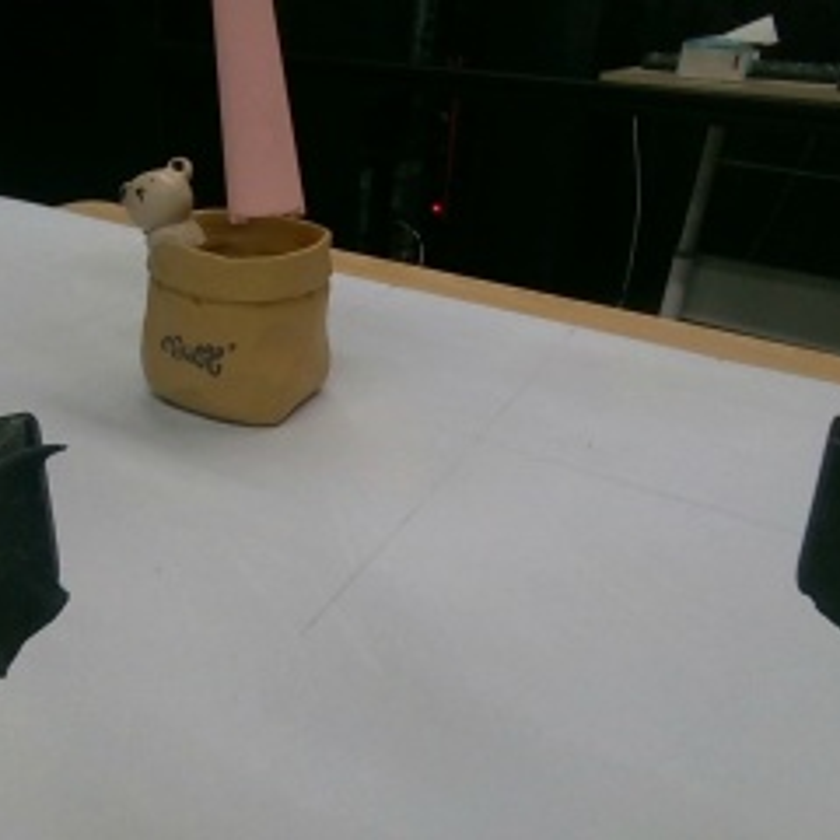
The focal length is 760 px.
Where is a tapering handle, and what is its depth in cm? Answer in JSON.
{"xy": [253, 113], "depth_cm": 28.5}
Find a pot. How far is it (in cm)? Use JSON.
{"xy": [236, 323], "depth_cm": 30.5}
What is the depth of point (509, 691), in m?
0.209
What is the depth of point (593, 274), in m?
1.760
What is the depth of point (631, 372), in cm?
38.6
